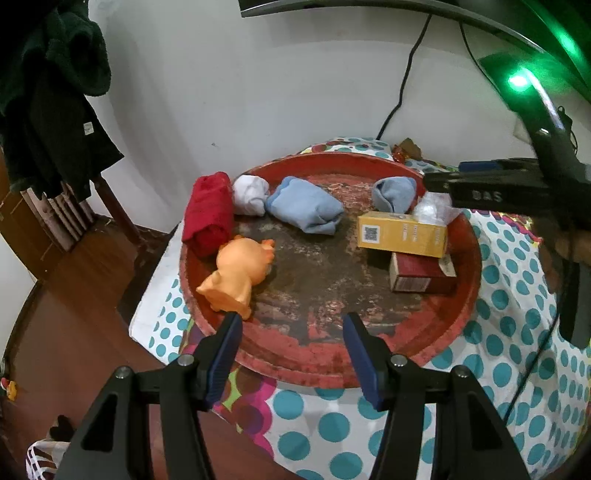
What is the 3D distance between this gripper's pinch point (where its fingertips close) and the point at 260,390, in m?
0.084

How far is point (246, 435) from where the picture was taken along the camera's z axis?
136mm

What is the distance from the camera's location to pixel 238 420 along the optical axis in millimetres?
144

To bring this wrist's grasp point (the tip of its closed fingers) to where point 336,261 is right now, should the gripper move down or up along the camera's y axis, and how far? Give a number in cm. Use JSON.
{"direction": "up", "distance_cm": 2.7}

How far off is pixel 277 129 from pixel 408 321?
1.596 ft

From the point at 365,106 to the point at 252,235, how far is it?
34.0 cm

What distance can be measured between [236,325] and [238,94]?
1.772 feet

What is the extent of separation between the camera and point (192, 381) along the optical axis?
0.066 metres

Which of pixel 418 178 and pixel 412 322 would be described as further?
pixel 418 178

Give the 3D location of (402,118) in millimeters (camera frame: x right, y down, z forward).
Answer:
(215, -265, 346)

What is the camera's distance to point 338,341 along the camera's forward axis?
0.589ft

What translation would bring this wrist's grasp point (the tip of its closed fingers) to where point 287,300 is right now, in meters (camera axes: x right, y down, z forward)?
(-0.003, 0.009, 0.083)

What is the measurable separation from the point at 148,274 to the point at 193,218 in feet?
1.210

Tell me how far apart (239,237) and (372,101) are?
1.206ft

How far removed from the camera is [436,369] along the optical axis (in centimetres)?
14.6

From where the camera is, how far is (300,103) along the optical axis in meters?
0.407

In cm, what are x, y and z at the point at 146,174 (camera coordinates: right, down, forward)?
(-65.3, -35.9, 82.2)

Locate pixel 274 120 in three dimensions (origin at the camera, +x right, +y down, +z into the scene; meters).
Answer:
(-0.040, -0.313, 0.463)

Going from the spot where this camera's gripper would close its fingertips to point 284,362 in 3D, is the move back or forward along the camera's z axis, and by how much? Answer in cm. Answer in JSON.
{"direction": "forward", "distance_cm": 4.1}

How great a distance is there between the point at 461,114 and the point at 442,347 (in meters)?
0.422

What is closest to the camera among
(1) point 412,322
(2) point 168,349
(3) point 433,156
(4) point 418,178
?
(1) point 412,322

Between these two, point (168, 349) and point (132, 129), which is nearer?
point (168, 349)

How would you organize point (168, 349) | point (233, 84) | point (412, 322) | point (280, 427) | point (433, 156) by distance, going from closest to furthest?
point (280, 427), point (412, 322), point (168, 349), point (433, 156), point (233, 84)

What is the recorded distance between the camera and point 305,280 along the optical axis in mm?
227

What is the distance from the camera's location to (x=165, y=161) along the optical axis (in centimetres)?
71.0

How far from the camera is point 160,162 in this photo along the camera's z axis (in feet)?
2.383

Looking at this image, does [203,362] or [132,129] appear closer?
[203,362]
